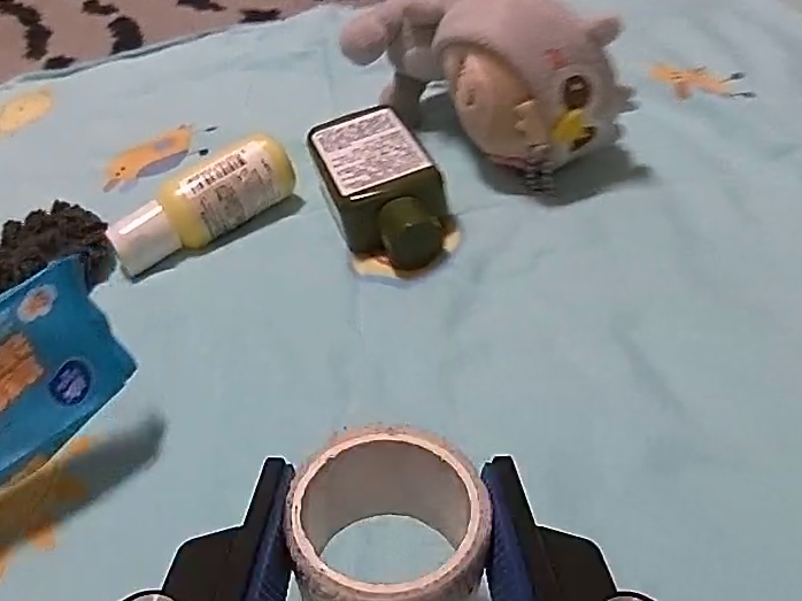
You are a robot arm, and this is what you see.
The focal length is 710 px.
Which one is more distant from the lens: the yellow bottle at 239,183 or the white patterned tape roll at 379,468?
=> I'd go with the yellow bottle.
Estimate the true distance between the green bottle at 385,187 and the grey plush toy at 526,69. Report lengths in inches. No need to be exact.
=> I get 3 inches.
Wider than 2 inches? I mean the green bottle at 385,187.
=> No
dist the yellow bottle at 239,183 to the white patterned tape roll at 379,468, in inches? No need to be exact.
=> Roughly 7 inches.
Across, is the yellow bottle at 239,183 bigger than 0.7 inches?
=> Yes
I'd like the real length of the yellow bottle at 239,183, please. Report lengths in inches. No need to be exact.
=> 3 inches end to end.
